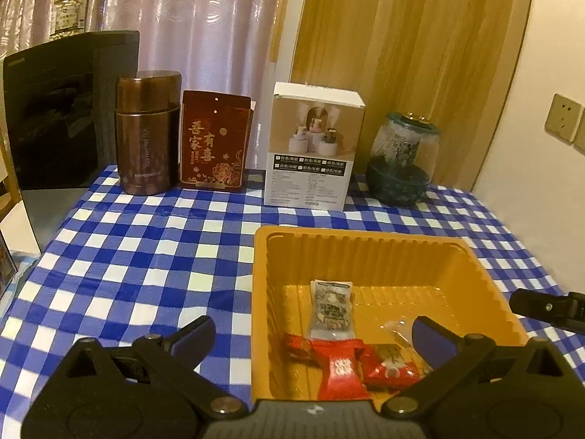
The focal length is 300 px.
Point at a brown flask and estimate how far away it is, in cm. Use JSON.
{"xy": [146, 114], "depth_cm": 37.1}
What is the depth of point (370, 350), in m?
0.27
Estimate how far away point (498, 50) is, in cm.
48.4
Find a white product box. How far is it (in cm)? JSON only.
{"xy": [314, 130], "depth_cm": 41.8}
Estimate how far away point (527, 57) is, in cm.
47.0
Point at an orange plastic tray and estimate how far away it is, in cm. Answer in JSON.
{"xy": [399, 274], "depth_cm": 37.5}
